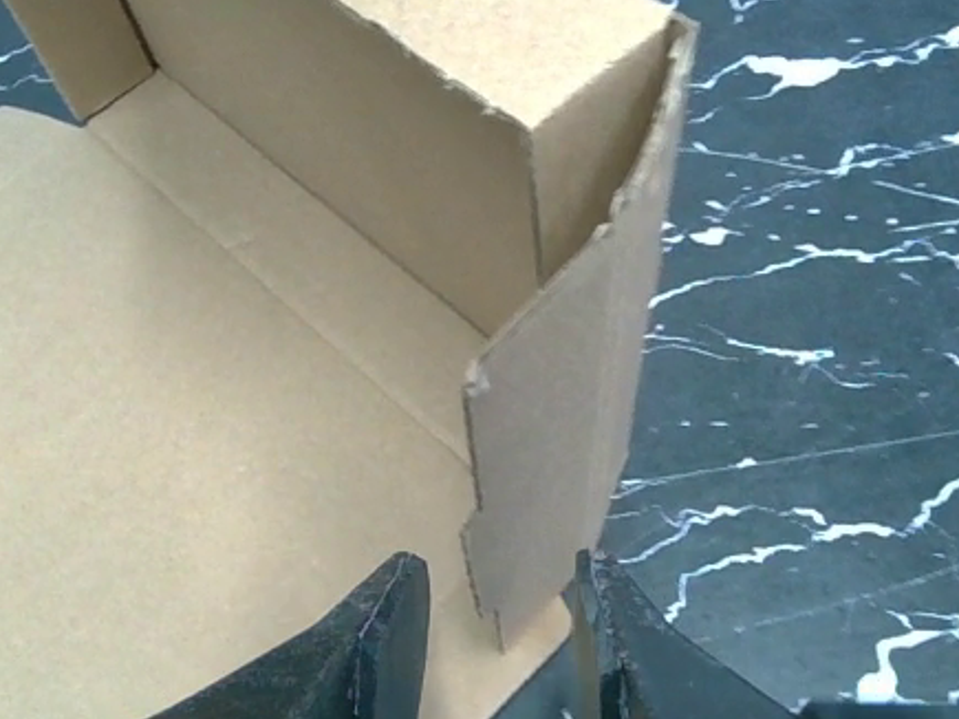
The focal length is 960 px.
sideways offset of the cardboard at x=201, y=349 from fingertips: left by 3.3 in
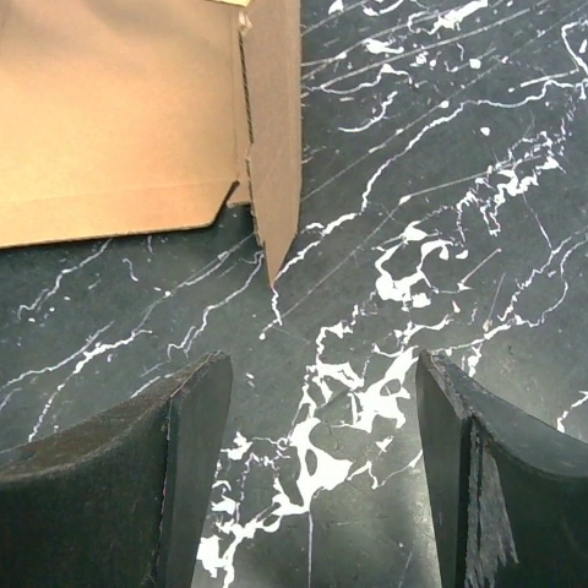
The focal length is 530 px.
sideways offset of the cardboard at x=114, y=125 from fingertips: left by 4.4 in
